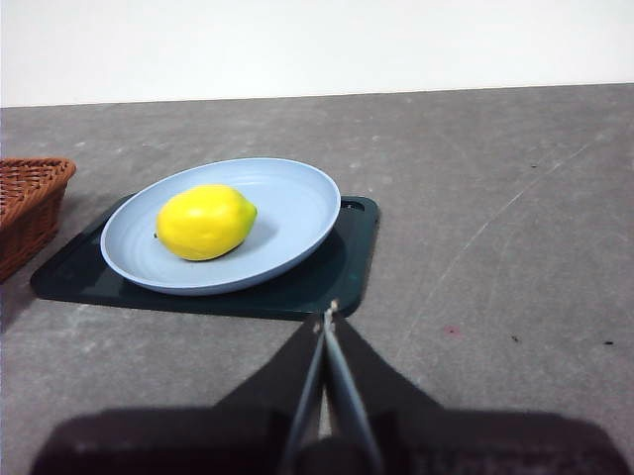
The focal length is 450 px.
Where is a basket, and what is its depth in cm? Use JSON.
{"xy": [32, 230], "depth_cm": 38.2}
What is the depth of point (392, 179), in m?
0.473
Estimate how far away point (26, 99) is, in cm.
85.7
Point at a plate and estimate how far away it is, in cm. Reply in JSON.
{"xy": [295, 198], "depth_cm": 42.0}
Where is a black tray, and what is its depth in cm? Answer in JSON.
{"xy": [75, 276], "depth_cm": 36.9}
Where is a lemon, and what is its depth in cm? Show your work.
Pixel: (203, 222)
Endpoints: (173, 253), (236, 190)
Apparent size = sqrt((236 - 173)^2 + (253 - 190)^2) = 89 px
Physical size ≈ 6.9 cm
Depth = focal length * physical size / apparent size = 450 * 6.9 / 89 = 34.9 cm
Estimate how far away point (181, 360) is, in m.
0.289
